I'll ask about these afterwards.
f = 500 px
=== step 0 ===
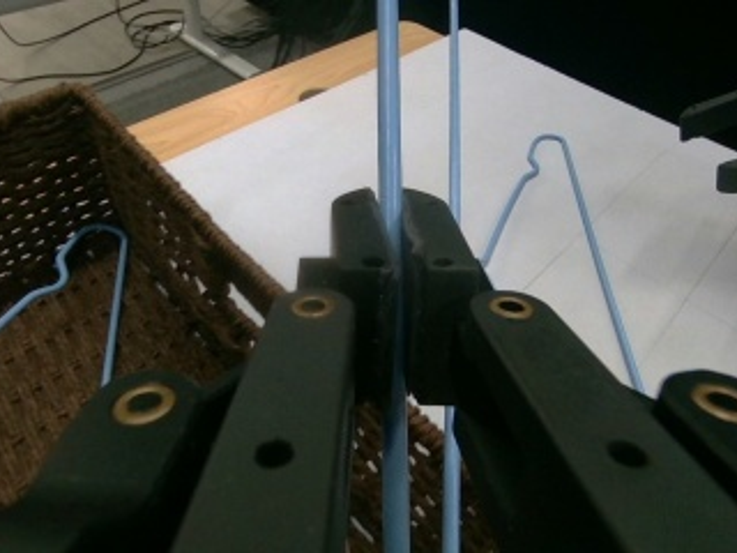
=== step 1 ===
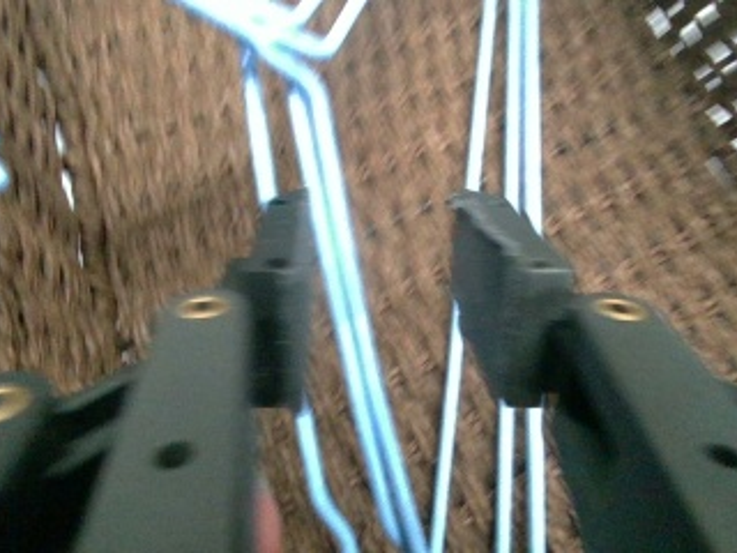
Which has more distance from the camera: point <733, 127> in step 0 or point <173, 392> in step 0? Point <733, 127> in step 0 is farther.
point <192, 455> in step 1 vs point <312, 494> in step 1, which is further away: point <312, 494> in step 1
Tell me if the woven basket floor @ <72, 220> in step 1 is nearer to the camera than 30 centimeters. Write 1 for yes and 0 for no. 1
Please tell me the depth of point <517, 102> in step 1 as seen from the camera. It's 20.8 centimeters away.
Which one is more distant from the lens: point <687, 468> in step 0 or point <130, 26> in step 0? The more distant is point <130, 26> in step 0.
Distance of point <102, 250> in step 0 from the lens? Around 35.4 centimeters.
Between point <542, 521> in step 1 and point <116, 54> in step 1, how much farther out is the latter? About 4.0 centimeters.
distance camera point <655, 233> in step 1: 19.5 centimeters, roughly.
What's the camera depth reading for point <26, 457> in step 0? Estimated at 25.8 centimeters.
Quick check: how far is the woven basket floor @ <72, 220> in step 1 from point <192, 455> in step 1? ~16.0 centimeters
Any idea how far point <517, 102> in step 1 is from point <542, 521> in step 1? 15.8 centimeters
